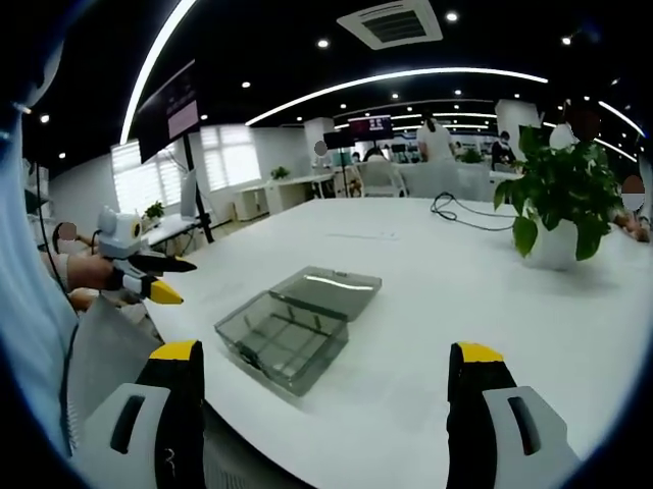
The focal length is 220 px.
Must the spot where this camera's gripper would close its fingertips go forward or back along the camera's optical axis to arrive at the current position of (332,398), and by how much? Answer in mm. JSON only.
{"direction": "forward", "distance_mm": 74}

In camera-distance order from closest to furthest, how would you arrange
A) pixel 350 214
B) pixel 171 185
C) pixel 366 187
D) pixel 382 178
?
pixel 350 214
pixel 382 178
pixel 366 187
pixel 171 185

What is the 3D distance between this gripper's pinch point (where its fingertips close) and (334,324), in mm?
165

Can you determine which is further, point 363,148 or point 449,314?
point 363,148

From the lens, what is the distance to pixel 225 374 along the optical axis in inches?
9.41

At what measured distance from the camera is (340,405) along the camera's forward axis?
0.621ft

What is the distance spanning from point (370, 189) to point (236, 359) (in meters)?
2.240

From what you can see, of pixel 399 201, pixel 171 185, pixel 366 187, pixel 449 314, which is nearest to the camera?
pixel 449 314

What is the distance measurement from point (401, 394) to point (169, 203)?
200.00 inches

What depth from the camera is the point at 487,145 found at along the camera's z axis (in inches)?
160.85

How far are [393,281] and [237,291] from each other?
33.6 cm

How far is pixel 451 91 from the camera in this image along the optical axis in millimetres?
3454

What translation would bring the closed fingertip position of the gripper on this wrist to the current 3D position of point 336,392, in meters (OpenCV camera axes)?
(0.006, 0.102, 0.081)

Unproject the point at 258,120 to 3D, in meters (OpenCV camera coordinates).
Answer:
(-1.846, -3.450, 4.847)

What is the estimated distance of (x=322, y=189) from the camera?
4.176 meters

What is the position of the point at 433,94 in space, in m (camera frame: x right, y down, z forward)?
(2.591, -3.808, 3.811)

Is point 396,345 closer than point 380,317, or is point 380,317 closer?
point 396,345

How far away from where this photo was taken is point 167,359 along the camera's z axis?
2.69 inches

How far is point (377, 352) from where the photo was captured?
25.4 centimetres

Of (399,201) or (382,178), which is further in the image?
(382,178)

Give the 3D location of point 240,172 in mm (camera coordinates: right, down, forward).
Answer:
(-2224, -1953, 4952)

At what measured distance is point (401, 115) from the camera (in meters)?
4.952

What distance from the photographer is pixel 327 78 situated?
3.450 metres

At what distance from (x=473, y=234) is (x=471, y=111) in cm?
626.4

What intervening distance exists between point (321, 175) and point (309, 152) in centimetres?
235.3

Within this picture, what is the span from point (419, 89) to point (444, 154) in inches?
135.93

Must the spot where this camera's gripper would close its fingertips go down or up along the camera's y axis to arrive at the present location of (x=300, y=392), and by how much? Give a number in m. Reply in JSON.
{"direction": "down", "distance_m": 0.100}
